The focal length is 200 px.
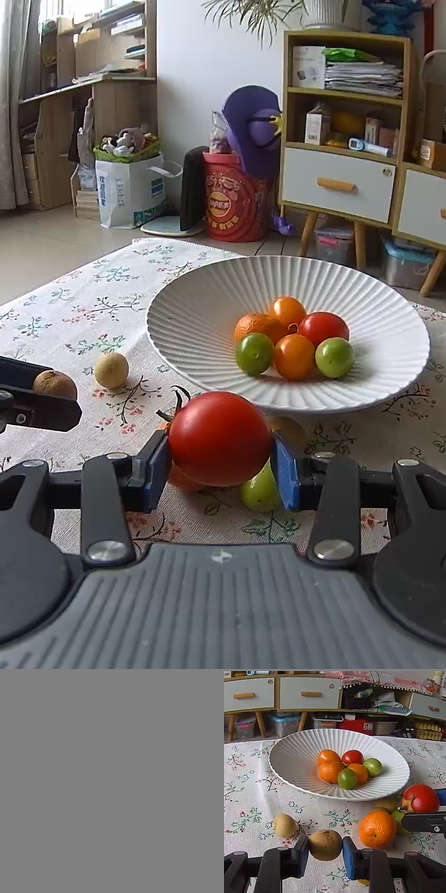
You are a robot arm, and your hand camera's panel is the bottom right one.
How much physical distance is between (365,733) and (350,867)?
1.320 meters

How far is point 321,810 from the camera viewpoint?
0.258m

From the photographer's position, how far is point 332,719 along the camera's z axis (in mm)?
1240

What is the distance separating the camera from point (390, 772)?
298mm

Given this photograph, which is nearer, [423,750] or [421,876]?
[421,876]

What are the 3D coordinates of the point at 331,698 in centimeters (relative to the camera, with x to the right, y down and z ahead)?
(-1.6, -51.0, 115.1)

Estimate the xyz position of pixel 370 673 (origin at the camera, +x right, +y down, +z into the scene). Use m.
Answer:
(0.233, -0.708, 1.162)

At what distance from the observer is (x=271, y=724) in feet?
4.061

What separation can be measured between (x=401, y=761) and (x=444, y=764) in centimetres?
20.0

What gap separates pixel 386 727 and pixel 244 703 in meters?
0.982

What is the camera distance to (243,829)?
8.37 inches

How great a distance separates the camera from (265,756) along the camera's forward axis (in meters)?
0.346

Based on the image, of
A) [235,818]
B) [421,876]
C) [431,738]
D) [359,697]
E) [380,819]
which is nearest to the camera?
[421,876]

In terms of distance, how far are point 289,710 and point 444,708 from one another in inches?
48.17

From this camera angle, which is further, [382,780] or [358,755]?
[358,755]

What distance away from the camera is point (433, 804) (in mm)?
169

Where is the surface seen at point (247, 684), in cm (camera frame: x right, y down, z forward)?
(-47.5, -54.9, 94.5)

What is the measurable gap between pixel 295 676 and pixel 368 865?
3.721 feet

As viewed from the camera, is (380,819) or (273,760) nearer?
(380,819)

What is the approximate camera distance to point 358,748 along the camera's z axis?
1.184 feet

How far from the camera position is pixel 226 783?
27.8 cm

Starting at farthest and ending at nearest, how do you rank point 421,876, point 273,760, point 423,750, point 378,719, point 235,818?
point 378,719
point 423,750
point 273,760
point 235,818
point 421,876

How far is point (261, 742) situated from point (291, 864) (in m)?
0.347
